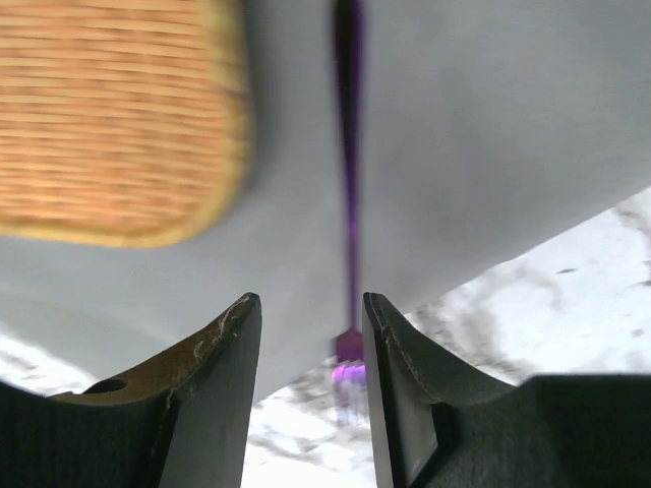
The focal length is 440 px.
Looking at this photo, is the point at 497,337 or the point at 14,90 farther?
the point at 497,337

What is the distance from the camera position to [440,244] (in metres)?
0.198

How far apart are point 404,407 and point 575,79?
0.410ft

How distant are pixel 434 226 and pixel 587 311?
0.295 feet

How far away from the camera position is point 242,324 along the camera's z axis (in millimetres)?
117

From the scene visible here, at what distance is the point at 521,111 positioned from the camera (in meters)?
0.153

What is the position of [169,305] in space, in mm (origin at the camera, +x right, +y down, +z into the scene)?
(-89, 35, 253)

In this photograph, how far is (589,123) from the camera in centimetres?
15.1

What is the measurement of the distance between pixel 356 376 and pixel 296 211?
0.399ft

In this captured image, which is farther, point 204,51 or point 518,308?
point 518,308

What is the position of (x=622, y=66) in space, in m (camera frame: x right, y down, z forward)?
(0.095, -0.057, 0.137)

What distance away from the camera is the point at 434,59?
150mm

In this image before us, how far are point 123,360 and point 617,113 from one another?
311 millimetres

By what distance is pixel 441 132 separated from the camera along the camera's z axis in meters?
0.165

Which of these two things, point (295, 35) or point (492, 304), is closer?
point (295, 35)

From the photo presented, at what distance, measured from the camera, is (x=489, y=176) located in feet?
0.561

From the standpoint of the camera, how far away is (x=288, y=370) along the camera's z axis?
281 millimetres

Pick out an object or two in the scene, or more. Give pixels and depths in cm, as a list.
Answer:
- grey placemat (511, 122): 15.6 cm
